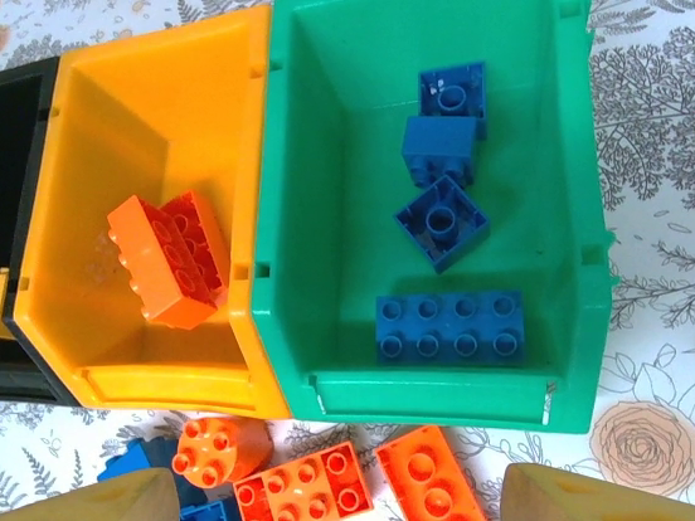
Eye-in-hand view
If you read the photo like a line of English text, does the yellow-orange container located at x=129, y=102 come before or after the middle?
before
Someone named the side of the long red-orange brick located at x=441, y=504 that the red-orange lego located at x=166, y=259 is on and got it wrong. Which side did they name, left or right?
right
